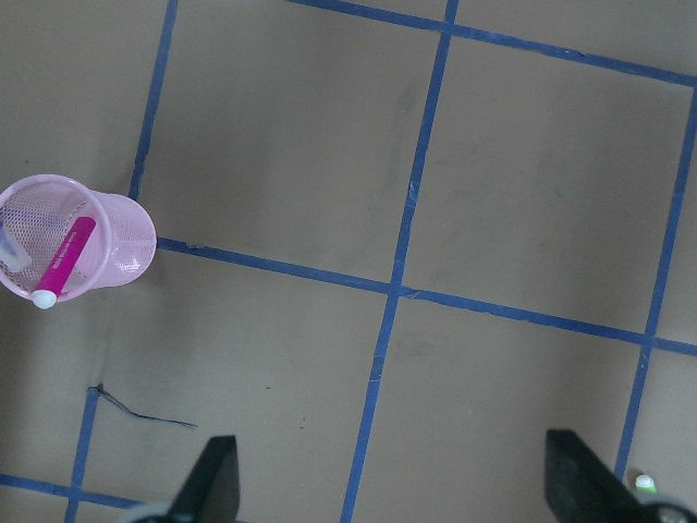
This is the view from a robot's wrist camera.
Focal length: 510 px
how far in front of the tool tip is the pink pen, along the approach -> It's 18.6 cm.
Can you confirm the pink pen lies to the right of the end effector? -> no
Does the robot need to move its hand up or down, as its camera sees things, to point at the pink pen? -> Up, in the camera frame.
